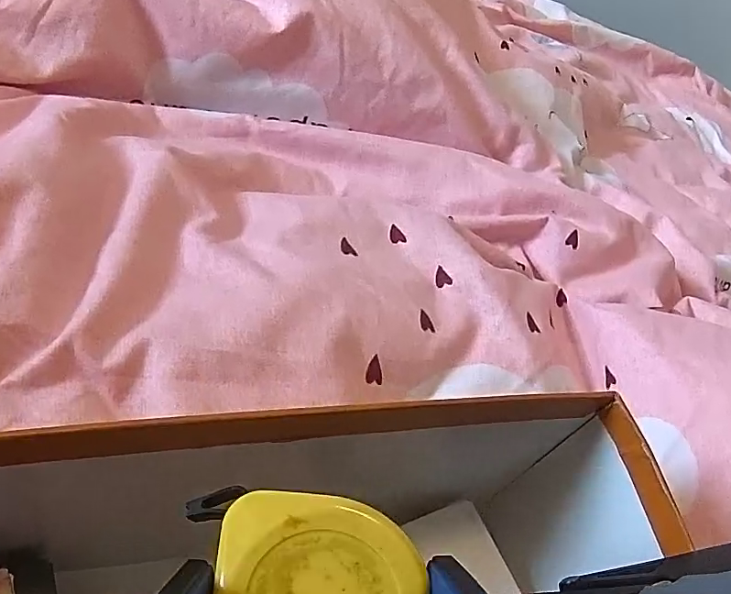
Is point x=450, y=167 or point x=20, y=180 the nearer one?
Point x=20, y=180
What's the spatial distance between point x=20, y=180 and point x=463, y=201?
Approximately 11.8 inches
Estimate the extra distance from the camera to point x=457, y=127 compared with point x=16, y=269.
Approximately 10.2 inches
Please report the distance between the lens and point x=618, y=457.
Approximately 10.4 inches
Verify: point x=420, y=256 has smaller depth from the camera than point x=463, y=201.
Yep
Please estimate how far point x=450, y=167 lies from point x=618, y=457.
Approximately 11.2 inches
